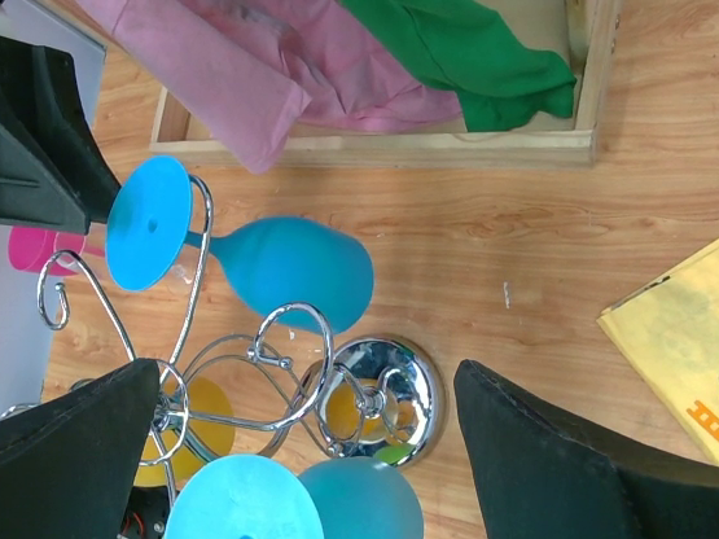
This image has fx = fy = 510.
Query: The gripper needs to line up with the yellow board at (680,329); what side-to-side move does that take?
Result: It's 299 mm right.
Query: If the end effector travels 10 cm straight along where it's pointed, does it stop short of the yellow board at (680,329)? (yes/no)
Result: yes
